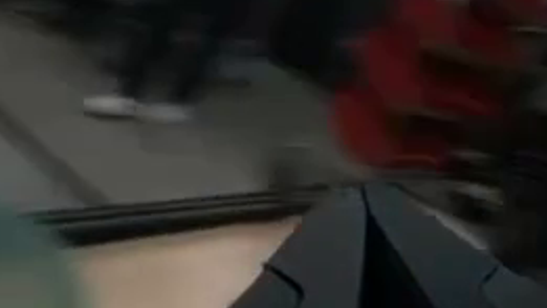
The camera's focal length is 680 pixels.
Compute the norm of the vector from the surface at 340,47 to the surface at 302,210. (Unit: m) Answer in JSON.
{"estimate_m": 3.09}
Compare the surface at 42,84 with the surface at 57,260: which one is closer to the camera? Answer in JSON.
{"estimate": "surface at 57,260"}
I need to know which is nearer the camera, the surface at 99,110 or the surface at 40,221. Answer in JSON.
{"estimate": "surface at 40,221"}
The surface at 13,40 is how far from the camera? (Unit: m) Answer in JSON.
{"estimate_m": 3.42}
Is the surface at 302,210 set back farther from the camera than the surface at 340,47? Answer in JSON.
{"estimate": false}
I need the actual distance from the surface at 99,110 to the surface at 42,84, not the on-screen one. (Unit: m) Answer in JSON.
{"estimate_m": 0.27}
